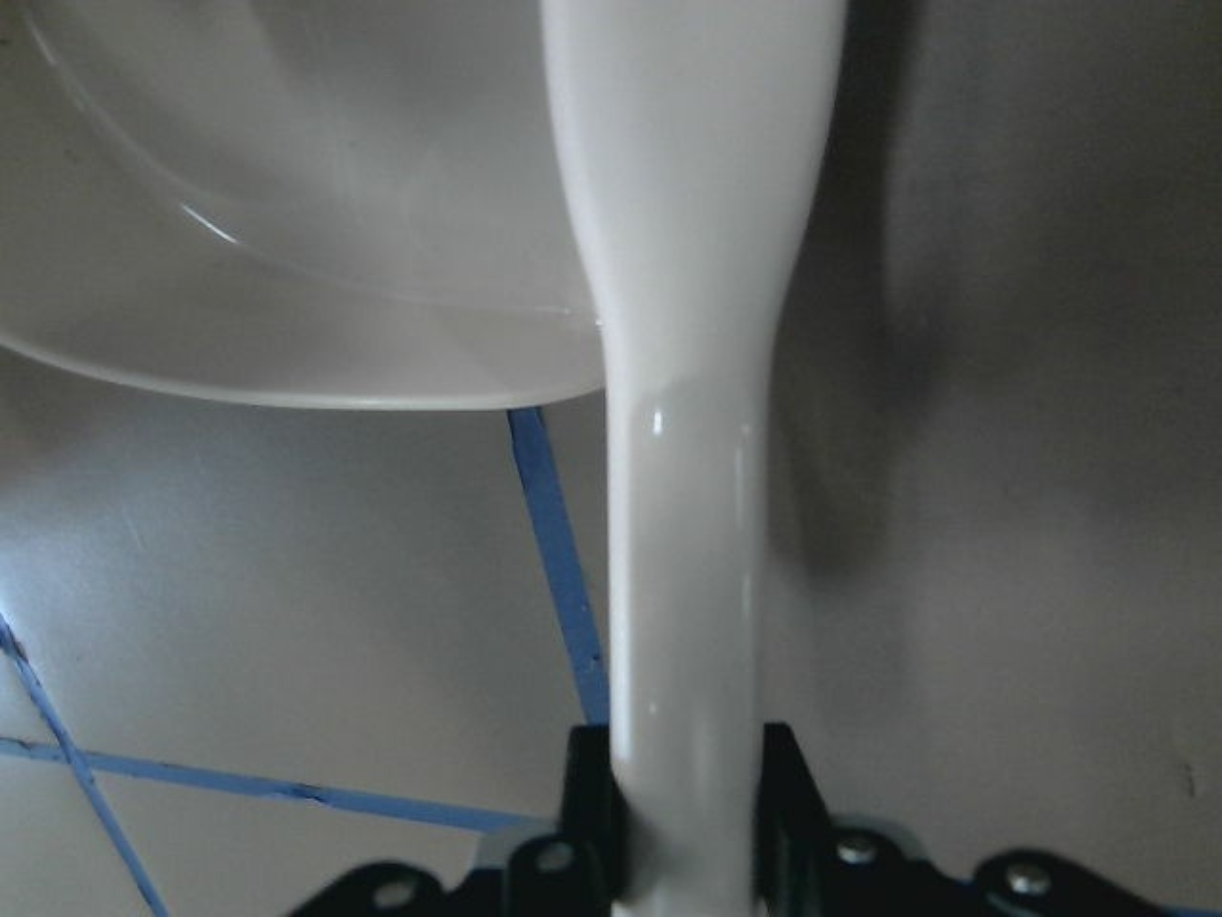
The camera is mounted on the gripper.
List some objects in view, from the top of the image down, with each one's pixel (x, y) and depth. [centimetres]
1. white bowl: [333, 203], 19.3 cm
2. blue tape: [533, 459], 20.9 cm
3. blue tape: [10, 644], 32.4 cm
4. blue tape: [453, 816], 28.0 cm

